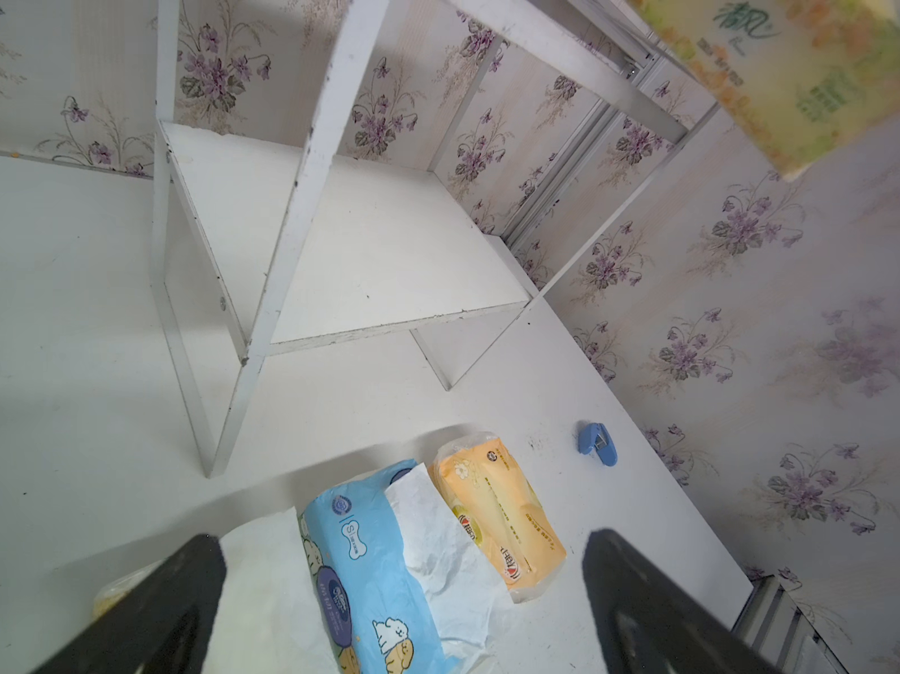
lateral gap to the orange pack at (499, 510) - right: 91 mm
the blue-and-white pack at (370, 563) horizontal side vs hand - left
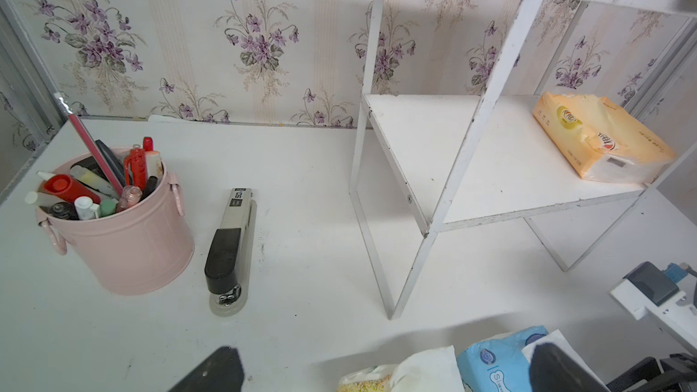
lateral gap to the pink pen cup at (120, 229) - left: 233 mm
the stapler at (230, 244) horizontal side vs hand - left
